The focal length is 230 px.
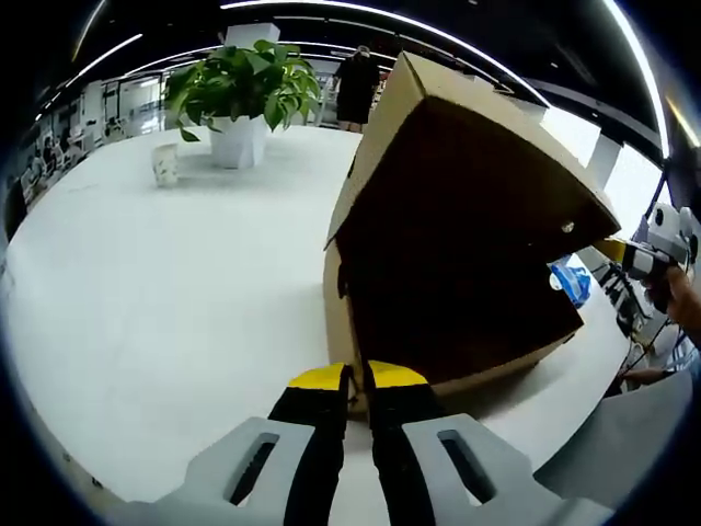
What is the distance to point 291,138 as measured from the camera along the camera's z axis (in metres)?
0.703

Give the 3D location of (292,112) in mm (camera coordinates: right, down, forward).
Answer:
(-135, -304, 392)

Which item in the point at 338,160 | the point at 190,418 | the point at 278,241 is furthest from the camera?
the point at 338,160

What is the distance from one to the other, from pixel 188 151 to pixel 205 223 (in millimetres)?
449

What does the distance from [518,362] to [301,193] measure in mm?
419

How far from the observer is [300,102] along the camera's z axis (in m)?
0.434

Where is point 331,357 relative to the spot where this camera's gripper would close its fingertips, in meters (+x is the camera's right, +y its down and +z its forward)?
(-0.021, 0.033, 0.060)

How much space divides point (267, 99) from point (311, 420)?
437 mm

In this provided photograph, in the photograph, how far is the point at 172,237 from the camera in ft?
0.845

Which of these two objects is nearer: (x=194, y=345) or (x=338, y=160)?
(x=194, y=345)

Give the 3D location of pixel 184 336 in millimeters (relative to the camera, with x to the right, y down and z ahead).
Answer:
(-171, 75, 171)

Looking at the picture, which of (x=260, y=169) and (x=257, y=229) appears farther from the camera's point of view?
(x=260, y=169)

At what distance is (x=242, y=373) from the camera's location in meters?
0.167

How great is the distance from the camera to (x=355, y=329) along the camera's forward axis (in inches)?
4.81

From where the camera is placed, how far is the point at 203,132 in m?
0.688

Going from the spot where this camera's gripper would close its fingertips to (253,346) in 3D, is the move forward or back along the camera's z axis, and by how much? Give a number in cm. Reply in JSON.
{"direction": "forward", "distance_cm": 6.5}

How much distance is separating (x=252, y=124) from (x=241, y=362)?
0.448 meters

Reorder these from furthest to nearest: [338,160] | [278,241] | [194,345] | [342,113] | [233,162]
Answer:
1. [342,113]
2. [338,160]
3. [233,162]
4. [278,241]
5. [194,345]

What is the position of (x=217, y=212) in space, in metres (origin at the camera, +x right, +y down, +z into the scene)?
(-0.230, -0.079, 0.322)

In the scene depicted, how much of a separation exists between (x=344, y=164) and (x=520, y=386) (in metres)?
0.601

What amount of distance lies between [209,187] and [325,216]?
9.88 inches

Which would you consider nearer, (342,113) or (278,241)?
(278,241)

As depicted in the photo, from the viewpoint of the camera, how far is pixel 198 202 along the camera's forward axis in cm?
33.2

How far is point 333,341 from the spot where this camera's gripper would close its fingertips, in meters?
0.054

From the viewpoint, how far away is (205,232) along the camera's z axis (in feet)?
0.923

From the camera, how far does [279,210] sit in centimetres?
35.6

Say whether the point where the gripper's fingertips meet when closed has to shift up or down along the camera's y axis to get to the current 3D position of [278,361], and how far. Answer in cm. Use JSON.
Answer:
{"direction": "down", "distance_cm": 4.0}
